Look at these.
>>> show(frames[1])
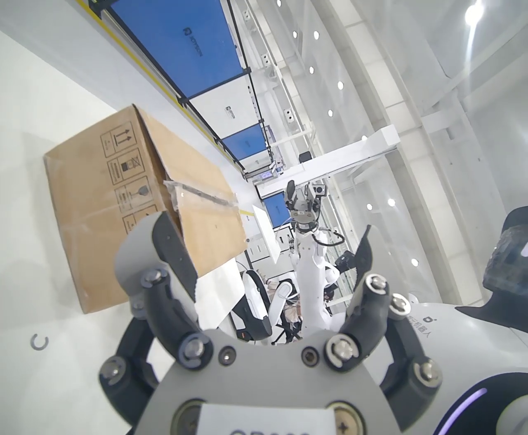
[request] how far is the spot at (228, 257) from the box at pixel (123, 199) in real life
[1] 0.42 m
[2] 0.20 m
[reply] [2] 0.20 m
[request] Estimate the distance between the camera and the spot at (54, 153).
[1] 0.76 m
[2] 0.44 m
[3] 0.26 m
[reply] [3] 0.26 m
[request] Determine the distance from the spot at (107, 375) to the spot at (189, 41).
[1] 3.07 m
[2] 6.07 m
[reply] [1] 3.07 m
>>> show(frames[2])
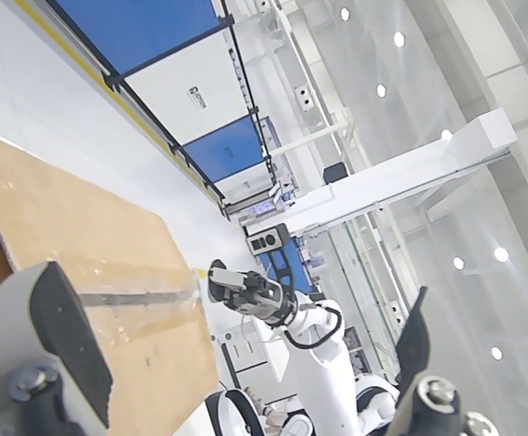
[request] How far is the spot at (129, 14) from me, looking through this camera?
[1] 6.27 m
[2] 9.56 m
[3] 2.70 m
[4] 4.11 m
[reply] [3] 2.70 m
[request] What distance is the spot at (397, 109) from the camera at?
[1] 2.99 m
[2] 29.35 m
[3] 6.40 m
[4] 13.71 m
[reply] [3] 6.40 m
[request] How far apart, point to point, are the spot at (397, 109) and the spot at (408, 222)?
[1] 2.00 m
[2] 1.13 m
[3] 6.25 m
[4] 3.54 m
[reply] [1] 2.00 m
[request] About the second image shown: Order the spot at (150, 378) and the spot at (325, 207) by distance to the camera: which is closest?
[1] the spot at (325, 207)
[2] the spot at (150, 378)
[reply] [2] the spot at (150, 378)
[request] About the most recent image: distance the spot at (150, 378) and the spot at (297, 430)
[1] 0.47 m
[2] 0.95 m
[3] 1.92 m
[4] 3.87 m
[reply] [3] 1.92 m
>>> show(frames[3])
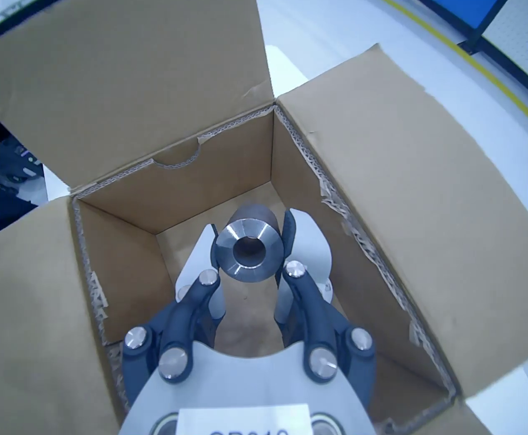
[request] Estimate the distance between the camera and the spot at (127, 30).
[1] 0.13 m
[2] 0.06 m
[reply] [1] 0.13 m
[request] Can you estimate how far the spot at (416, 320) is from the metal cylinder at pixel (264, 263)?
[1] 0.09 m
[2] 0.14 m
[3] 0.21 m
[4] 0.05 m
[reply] [2] 0.14 m
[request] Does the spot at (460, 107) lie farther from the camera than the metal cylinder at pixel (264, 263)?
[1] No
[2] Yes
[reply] [2] Yes
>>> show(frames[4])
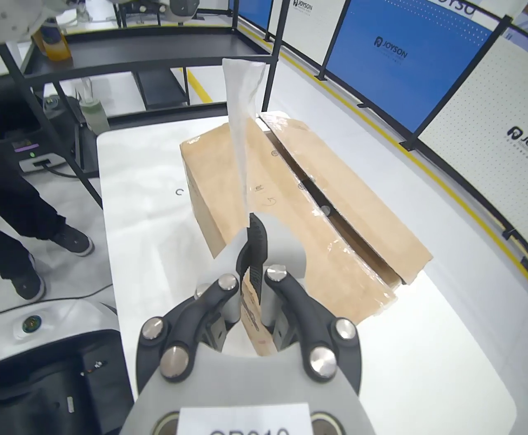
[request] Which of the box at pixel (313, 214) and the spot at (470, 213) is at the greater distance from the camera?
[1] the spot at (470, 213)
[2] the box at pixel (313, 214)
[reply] [1] the spot at (470, 213)
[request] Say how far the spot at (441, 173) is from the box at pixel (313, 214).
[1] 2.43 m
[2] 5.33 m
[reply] [1] 2.43 m
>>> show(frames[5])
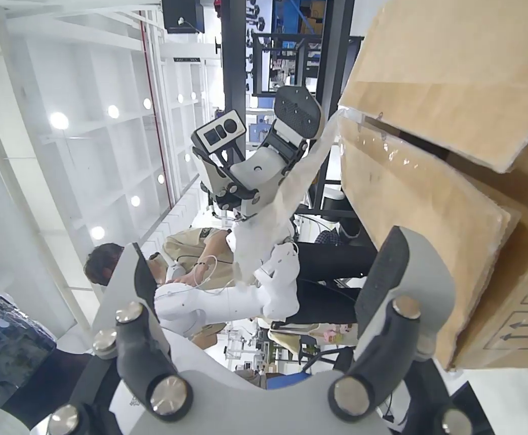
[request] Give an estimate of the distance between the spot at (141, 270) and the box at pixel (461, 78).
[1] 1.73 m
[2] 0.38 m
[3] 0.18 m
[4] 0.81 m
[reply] [3] 0.18 m
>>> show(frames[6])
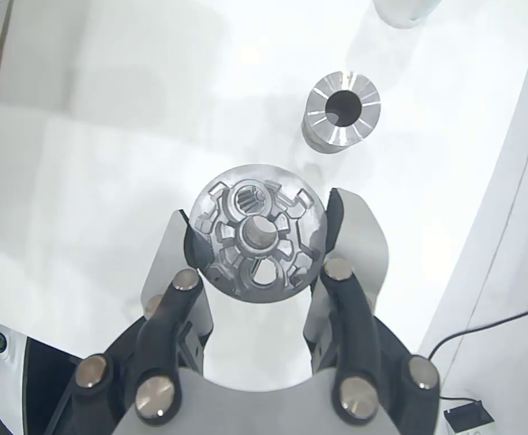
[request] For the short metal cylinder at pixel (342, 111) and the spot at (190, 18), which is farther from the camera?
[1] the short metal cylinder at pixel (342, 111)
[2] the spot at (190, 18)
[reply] [2] the spot at (190, 18)
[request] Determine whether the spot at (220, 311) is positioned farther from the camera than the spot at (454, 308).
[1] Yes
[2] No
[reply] [2] No
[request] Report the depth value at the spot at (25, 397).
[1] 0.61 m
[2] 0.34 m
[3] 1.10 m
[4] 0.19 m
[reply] [1] 0.61 m
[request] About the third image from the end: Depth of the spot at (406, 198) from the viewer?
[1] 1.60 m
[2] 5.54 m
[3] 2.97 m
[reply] [1] 1.60 m
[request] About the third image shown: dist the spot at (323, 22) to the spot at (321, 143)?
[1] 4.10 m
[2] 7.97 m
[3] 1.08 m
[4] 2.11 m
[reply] [4] 2.11 m
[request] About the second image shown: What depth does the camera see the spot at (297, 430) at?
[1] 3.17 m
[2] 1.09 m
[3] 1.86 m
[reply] [3] 1.86 m
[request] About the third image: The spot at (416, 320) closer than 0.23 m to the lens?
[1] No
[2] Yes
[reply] [2] Yes
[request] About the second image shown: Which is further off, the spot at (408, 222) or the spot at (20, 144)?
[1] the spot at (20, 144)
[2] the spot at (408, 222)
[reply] [2] the spot at (408, 222)
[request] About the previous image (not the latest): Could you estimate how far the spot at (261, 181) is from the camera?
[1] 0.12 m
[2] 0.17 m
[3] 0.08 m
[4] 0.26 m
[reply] [4] 0.26 m
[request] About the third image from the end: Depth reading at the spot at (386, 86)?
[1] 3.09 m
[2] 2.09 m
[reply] [2] 2.09 m
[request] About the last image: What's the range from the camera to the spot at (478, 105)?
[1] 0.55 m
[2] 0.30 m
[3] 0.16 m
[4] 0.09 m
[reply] [3] 0.16 m
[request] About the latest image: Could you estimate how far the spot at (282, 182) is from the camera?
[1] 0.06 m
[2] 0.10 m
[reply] [2] 0.10 m
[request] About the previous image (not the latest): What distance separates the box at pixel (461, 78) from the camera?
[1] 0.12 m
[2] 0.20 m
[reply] [1] 0.12 m
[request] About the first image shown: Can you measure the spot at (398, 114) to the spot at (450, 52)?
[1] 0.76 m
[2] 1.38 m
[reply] [2] 1.38 m
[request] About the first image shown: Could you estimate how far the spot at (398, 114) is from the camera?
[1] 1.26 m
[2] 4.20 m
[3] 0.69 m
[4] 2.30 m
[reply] [2] 4.20 m
